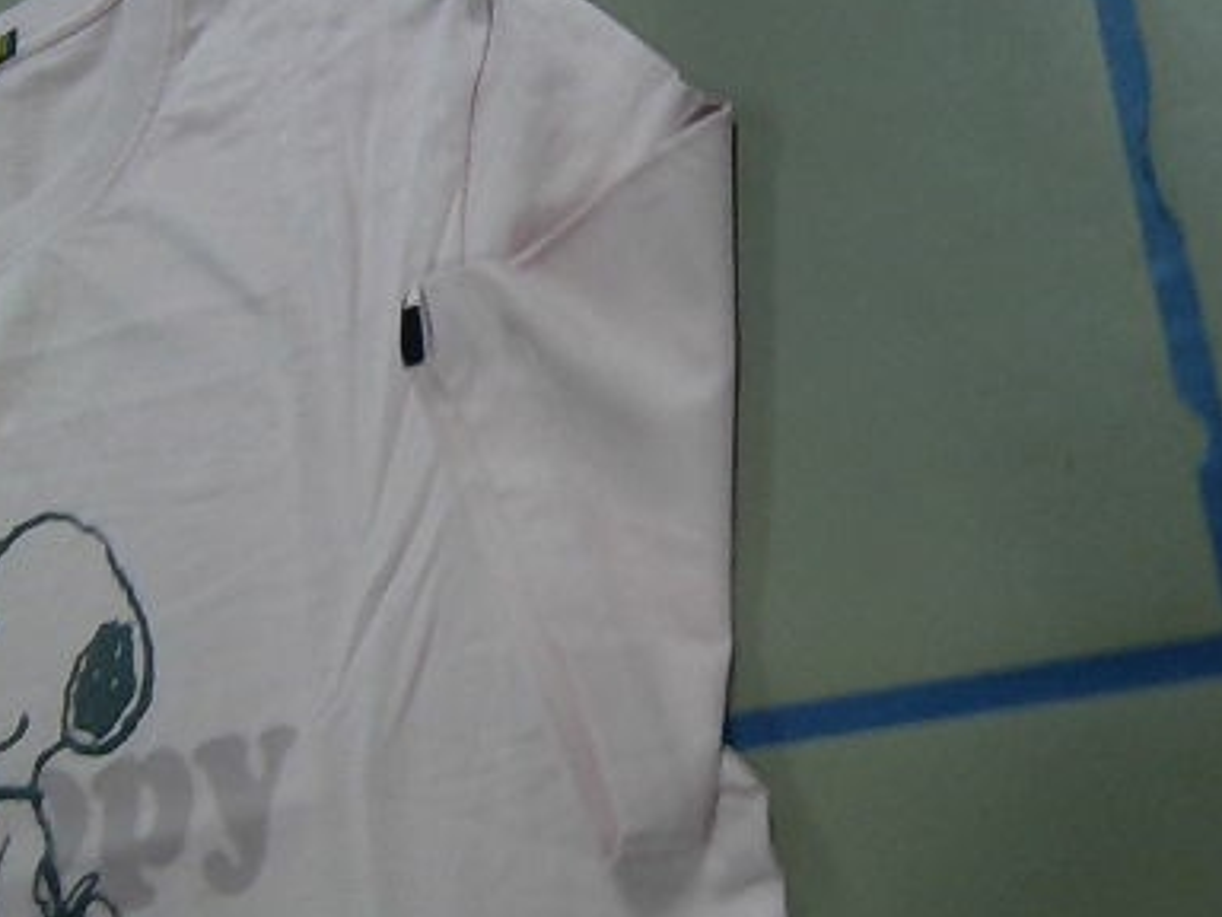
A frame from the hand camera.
Give me the longest visible dimension of the sleeve at pixel (583, 319). I need it in centimetres. Digits only.

23

What distance is the sleeve at pixel (583, 319) from the camera at? I need it in centimetres. Digits only.

41

